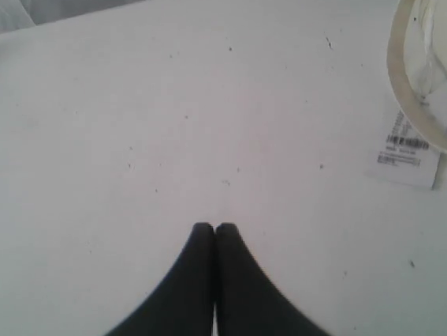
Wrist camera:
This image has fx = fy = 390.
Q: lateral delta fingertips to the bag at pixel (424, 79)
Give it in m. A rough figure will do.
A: I'd say 0.17 m right.
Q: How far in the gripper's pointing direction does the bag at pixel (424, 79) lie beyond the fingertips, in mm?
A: Around 210 mm forward.
